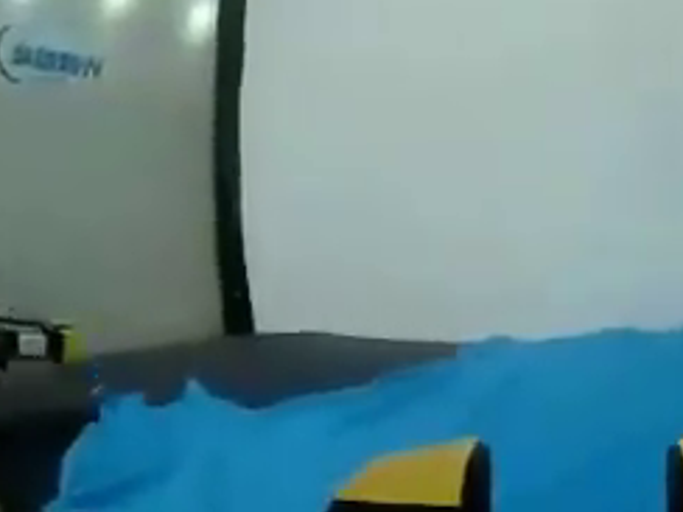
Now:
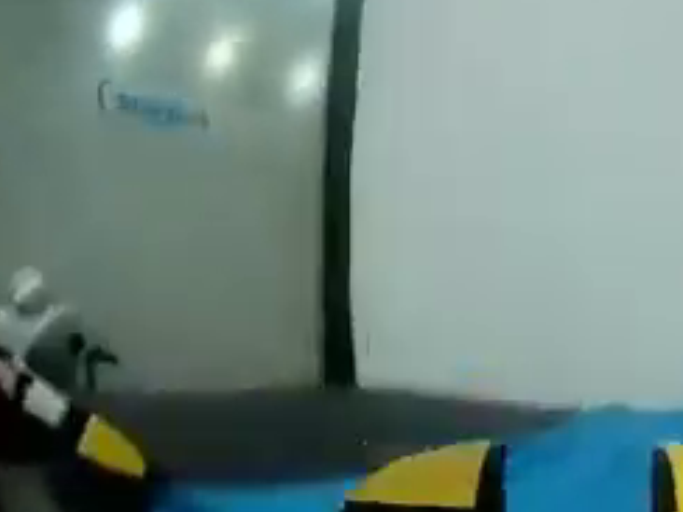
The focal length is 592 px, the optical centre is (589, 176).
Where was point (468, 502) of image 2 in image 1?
on the gripper
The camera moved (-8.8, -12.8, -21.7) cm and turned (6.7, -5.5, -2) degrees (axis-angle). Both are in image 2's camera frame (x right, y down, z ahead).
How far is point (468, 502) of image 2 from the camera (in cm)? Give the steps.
Same point in image 1: it moves with the camera, so can't triangulate
Depth ~ 8.2 cm
